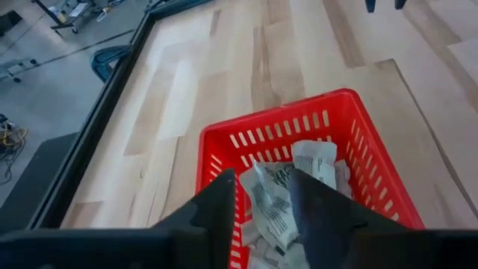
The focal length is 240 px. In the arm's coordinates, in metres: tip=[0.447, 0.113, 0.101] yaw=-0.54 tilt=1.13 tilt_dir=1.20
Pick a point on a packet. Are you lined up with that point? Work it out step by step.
Packet: pixel (270, 205)
Where the gripper would land if lowered straight down: (290, 226)
Offset right in the image ≈ -0.010 m
Offset up in the image ≈ 0.014 m
Image right, in the arm's axes = (cos(yaw), sin(yaw)) = (cos(-0.54), sin(-0.54)) = (0.858, -0.514)
Image up, in the arm's axes = (-sin(yaw), cos(yaw)) = (0.514, 0.858)
Move = offset right * image right + offset up * image up = -0.010 * (0.858, -0.514) + 0.014 * (0.514, 0.858) = (-0.001, 0.017) m
Goal = tip + move = (0.447, 0.113) + (-0.001, 0.017) = (0.446, 0.130) m
Distance to move = sqrt((-0.001)^2 + 0.017^2) = 0.017 m
Lined up (within 0.02 m)? 0.017 < 0.02, so yes
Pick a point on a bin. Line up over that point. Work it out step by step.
Bin: pixel (373, 156)
Where the gripper would land if lowered straight down: (290, 226)
Offset right in the image ≈ 0.055 m
Offset up in the image ≈ 0.023 m
Image right, in the arm's axes = (cos(yaw), sin(yaw)) = (cos(-0.54), sin(-0.54)) = (0.858, -0.514)
Image up, in the arm's axes = (-sin(yaw), cos(yaw)) = (0.514, 0.858)
Move = offset right * image right + offset up * image up = 0.055 * (0.858, -0.514) + 0.023 * (0.514, 0.858) = (0.059, -0.009) m
Goal = tip + move = (0.447, 0.113) + (0.059, -0.009) = (0.506, 0.104) m
Distance to move = sqrt(0.059^2 + (-0.009)^2) = 0.060 m
Lined up before the move (within 0.02 m)? 0.060 >= 0.02, so no
